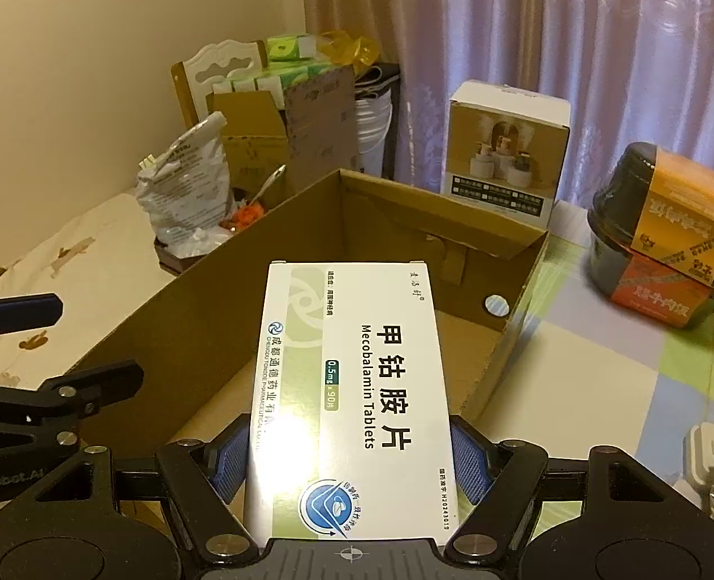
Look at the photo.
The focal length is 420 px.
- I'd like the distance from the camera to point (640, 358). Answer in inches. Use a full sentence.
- Along the camera's viewing axis, point (640, 358) is 14.4 inches out.
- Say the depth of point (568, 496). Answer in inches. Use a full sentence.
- The z-distance from the camera to point (568, 496) is 3.1 inches.
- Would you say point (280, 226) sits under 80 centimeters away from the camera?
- yep
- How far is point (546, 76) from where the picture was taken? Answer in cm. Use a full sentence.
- From the viewpoint of this photo, point (546, 76) is 114.6 centimeters away.
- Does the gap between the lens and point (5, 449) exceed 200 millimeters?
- nope
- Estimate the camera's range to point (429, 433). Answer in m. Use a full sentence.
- The distance between the lens and point (429, 433) is 0.123 meters.
